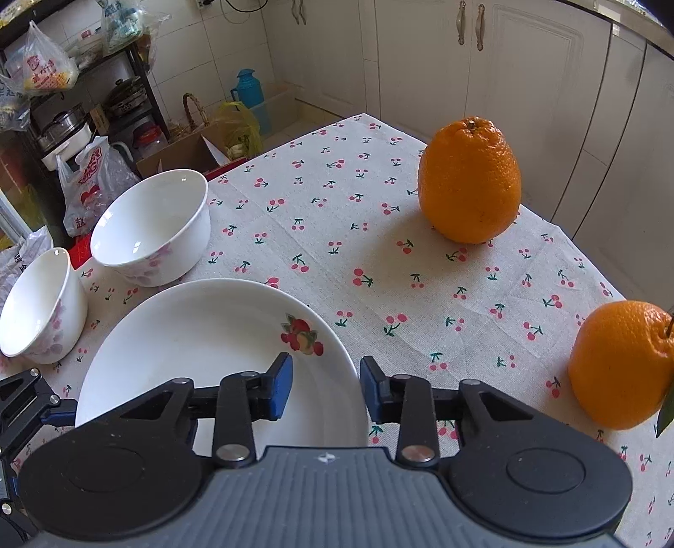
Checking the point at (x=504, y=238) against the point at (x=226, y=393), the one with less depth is the point at (x=226, y=393).
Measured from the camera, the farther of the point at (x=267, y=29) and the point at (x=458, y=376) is the point at (x=267, y=29).
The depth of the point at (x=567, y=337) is 175 mm.
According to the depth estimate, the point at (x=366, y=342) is 194 mm from the camera.
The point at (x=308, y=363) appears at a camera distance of 156 mm.
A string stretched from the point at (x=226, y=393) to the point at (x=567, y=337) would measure 221 mm.
